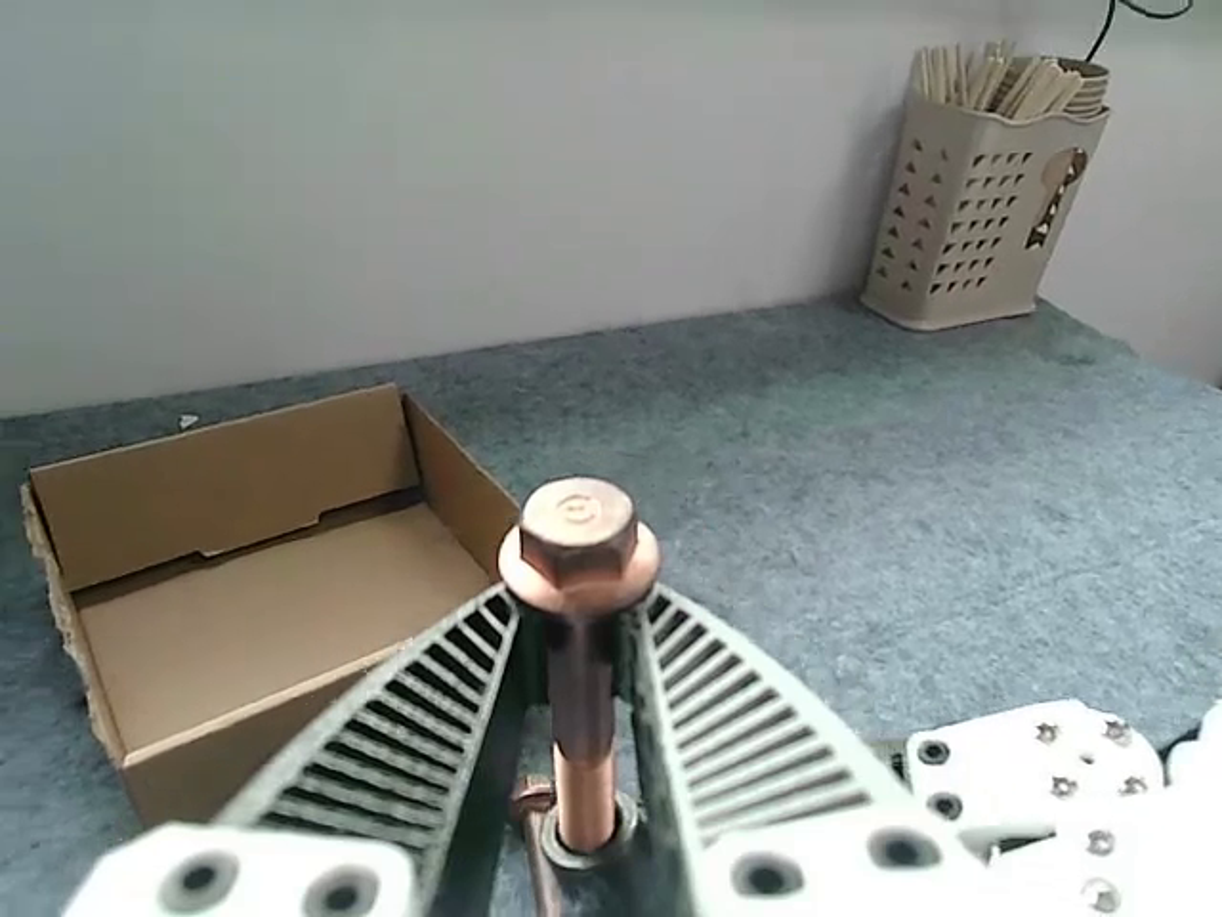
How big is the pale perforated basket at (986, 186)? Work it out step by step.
Real span ≈ 15.1 cm
Edges: (956, 325), (1006, 118)
Span in pixels = √((1006 − 956)² + (325 − 118)²) = 213 px
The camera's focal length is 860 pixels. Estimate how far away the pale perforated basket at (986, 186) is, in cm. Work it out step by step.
Distance = focal length × real span / span in pixels = 860 × 15.1 / 213 = 61.0 cm
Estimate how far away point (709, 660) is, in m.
0.107
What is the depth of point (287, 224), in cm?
45.7
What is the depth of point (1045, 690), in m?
0.358
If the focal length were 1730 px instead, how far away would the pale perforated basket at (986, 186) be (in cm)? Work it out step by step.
Distance = focal length × real span / span in pixels = 1730 × 15.1 / 213 = 122.6 cm
